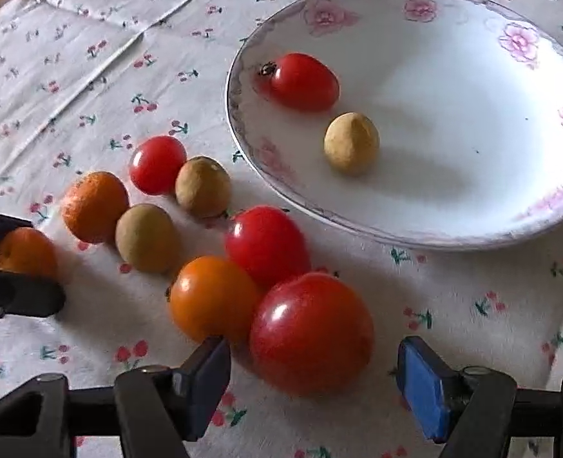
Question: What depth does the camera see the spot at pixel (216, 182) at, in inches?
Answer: 7.9

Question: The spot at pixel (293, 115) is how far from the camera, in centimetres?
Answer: 22.5

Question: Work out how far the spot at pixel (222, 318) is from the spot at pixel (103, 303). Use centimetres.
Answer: 6.3

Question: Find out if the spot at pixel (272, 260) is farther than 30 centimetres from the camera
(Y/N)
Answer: N.

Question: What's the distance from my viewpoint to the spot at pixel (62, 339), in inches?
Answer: 7.3

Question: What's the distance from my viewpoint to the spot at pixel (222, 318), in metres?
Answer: 0.162

